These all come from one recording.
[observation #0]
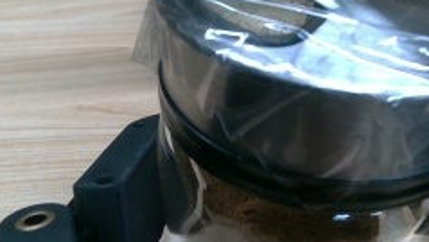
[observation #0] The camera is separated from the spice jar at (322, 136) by 5.9 cm.
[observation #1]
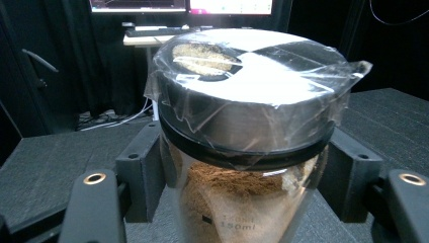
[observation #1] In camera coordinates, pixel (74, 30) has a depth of 184.1 cm.
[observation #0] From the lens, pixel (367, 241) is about 6.7 cm away.
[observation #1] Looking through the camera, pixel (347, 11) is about 101.8 cm away.
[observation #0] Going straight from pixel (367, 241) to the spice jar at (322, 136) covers 2.4 cm.
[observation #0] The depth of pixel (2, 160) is 20.6 cm.
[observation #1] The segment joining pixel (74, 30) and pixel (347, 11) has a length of 200.2 cm.
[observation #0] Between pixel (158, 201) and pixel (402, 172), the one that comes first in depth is pixel (402, 172).
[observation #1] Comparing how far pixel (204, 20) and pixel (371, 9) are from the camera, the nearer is pixel (371, 9).
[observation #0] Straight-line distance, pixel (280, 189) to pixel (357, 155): 1.4 cm.
